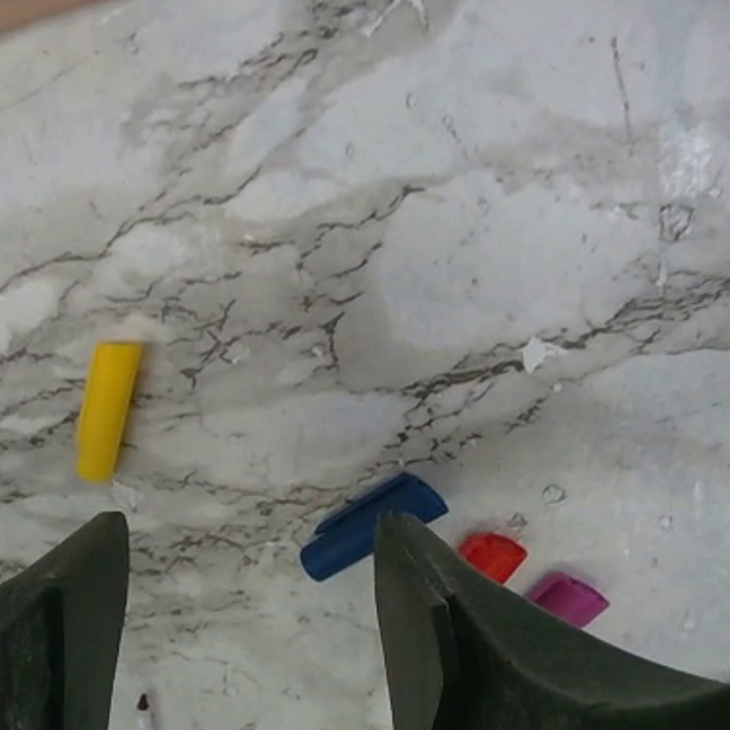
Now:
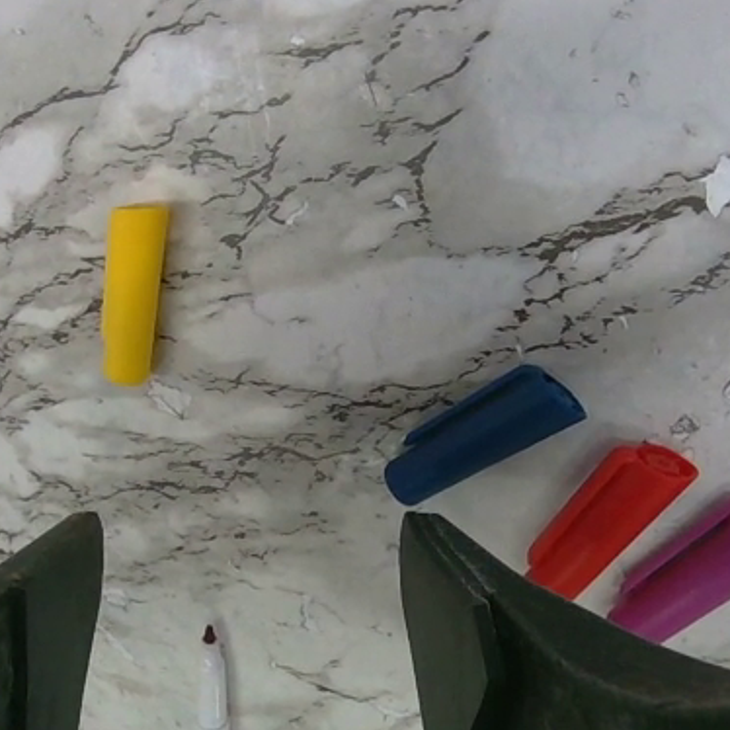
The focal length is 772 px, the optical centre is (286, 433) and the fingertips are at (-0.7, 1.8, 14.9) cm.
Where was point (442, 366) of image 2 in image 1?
[345, 473]
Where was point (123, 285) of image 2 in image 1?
[101, 400]
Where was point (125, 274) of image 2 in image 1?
[103, 391]
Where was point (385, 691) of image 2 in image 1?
out of view
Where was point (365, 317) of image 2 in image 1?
[289, 434]
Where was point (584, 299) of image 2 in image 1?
[446, 427]
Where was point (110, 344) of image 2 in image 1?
[84, 446]
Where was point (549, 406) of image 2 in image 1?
[423, 503]
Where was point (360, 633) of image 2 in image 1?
[273, 697]
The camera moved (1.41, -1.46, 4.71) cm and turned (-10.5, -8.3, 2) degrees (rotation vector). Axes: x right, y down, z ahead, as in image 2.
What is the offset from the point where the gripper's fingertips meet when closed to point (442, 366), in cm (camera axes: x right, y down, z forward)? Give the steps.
In image 1: (345, 473)
Lens distortion: small
Without the rotation = (345, 473) rotated by (10.5, 8.3, -2) degrees = (460, 326)
Disparity in y = 326 - 366 = -40 px
Pixels from centre = 326 - 433 = -107 px
Depth = (focal length × move down - pixels from centre × move ahead) / disparity = (772 × (-1.46) - (-107) × 4.71) / (-40) = (-1127.12 - (-503.97)) / (-40) = -623.15 / (-40) = 15.6 cm
Right of the camera = (x - centre x) × depth / focal length = (442 - 286) × 15.6 / 772 = 3.2 cm
Down from the camera = (y - centre y) × depth / focal length = (366 - 433) × 15.6 / 772 = -1.4 cm
From the fingertips = (right, down, depth) - fingertips = (3.2, -1.4, 15.6) - (-0.7, 1.8, 14.9) = (3.9, -3.2, 0.7) cm
Between the fingers? no
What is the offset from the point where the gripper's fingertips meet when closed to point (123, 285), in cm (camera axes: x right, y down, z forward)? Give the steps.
In image 1: (101, 400)
Lens distortion: small
Without the rotation = (101, 400) rotated by (10.5, 8.3, -2) degrees = (210, 262)
Disparity in x = 210 - 123 = 87 px
Pixels from centre = 210 - 286 = -76 px
Depth = (focal length × move right - pixels from centre × move ahead) / disparity = (772 × 1.41 - (-76) × 4.71) / 87 = (1088.52 - (-357.96)) / 87 = 1446.48 / 87 = 16.6 cm
Right of the camera = (x - centre x) × depth / focal length = (123 - 286) × 16.6 / 772 = -3.5 cm
Down from the camera = (y - centre y) × depth / focal length = (285 - 433) × 16.6 / 772 = -3.2 cm
From the fingertips = (right, down, depth) - fingertips = (-3.5, -3.2, 16.6) - (-0.7, 1.8, 14.9) = (-2.8, -5.0, 1.7) cm
Between the fingers? no
